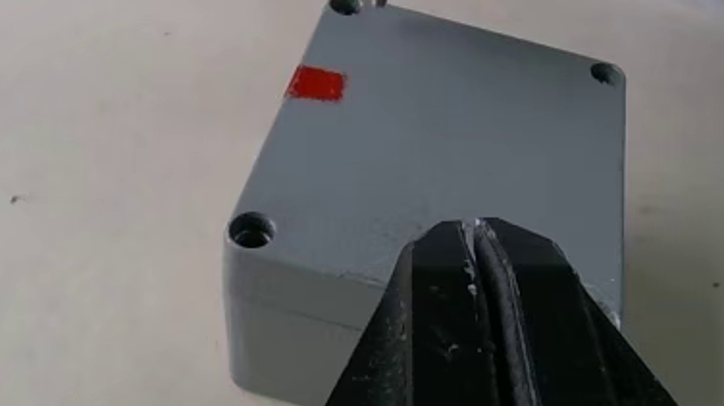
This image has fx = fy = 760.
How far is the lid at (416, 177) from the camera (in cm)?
14.1
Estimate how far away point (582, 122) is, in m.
0.158
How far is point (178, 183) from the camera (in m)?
0.204
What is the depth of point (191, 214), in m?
0.199
